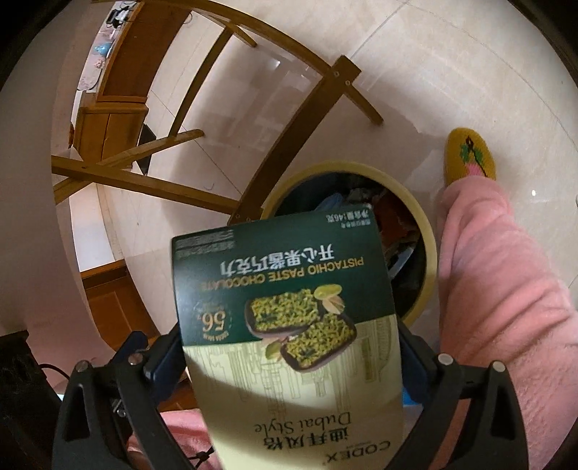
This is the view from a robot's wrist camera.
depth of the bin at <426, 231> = 187 millimetres
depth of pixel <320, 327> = 81 millimetres
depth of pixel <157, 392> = 60 millimetres
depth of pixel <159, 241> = 1037 millimetres
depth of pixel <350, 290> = 85 millimetres
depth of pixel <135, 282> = 1571 millimetres
